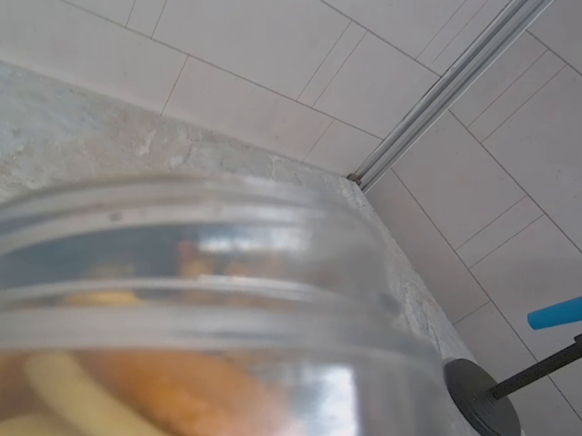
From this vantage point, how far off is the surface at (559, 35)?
82.8 cm
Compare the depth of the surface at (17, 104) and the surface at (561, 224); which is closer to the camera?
The surface at (17, 104)
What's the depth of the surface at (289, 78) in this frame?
72.8 cm
